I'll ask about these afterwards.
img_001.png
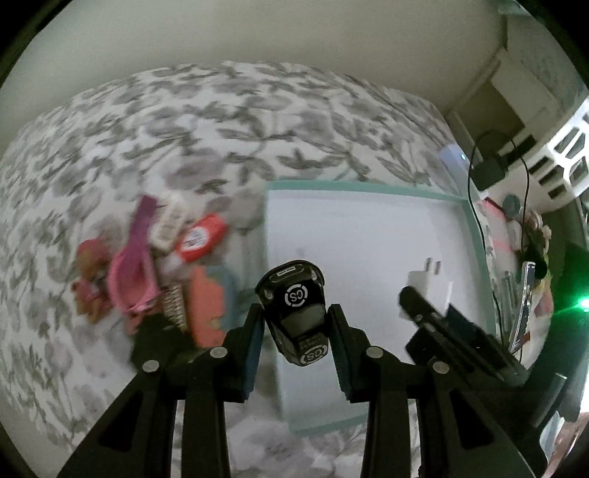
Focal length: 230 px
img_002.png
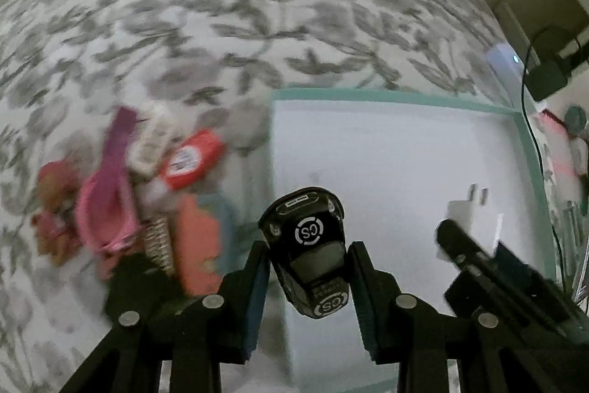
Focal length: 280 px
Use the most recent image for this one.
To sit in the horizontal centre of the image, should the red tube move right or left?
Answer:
Right.
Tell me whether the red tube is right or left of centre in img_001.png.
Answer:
Left.
